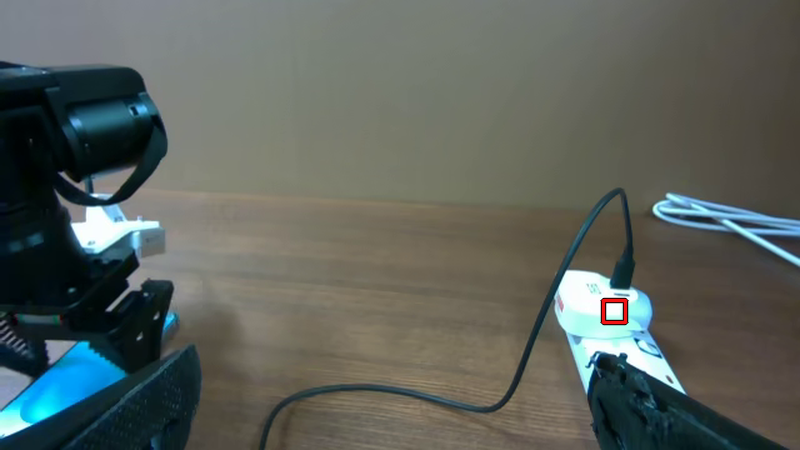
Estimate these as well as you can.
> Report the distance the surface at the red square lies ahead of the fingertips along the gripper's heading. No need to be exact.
The along-axis distance from the fingertips to the surface at the red square works out to 191 millimetres.
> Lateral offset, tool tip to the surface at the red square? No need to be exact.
The sideways correction needed to align the end effector with the surface at the red square is 172 millimetres to the right.
